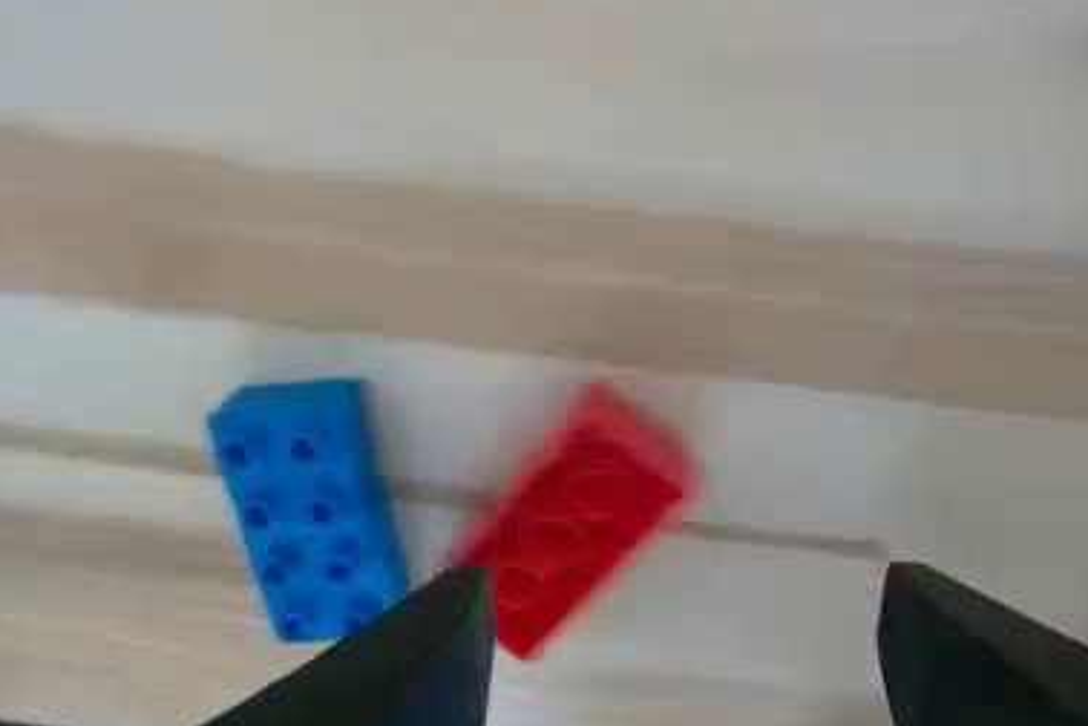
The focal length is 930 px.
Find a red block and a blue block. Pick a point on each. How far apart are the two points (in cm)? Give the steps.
Red block: pixel (605, 482), depth ≈ 21.8 cm
Blue block: pixel (292, 436), depth ≈ 21.7 cm
Difference in the image plane ≈ 7.4 cm
Depth difference = 21.8 - 21.7 = 0.1 cm
Straight-line distance = √(difference in the image plane² + depth difference²) = √(7.4² + 0.1²) = 7.4 cm
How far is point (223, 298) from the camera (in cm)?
22.2
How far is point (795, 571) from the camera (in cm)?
24.7
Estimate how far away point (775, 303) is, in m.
0.212
